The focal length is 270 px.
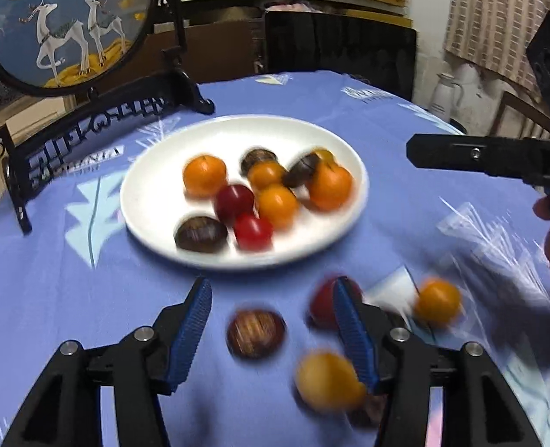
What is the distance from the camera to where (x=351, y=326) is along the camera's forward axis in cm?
8.9

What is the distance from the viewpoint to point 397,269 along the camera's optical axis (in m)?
0.218

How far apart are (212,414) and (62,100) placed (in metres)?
1.233

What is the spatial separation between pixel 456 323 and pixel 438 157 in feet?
0.486

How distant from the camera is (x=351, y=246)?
0.237 m

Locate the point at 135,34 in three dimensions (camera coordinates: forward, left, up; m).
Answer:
(0.314, 0.231, 0.312)

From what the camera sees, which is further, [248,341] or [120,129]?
[120,129]

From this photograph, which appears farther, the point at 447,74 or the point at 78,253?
the point at 447,74

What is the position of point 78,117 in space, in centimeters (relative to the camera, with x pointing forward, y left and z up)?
(30.8, 30.5, 16.2)

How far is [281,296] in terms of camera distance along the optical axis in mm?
202

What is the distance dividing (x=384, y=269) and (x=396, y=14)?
1.751 meters

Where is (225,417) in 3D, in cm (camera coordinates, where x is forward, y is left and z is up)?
(13.4, 3.0, -12.3)

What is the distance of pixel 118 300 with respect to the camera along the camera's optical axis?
19.1 centimetres

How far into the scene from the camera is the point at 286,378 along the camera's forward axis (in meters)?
0.156

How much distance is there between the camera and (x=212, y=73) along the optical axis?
104.3cm

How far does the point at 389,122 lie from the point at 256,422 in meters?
0.478

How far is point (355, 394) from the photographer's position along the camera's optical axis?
12.0 cm

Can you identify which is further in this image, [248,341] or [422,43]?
[422,43]

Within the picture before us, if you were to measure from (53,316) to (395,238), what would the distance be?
0.336 m

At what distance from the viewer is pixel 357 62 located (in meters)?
1.174

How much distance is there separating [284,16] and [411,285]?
1191 millimetres

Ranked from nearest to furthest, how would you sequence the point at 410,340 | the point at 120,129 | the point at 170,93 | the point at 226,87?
the point at 410,340 < the point at 120,129 < the point at 170,93 < the point at 226,87

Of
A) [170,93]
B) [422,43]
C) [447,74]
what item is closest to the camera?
[170,93]
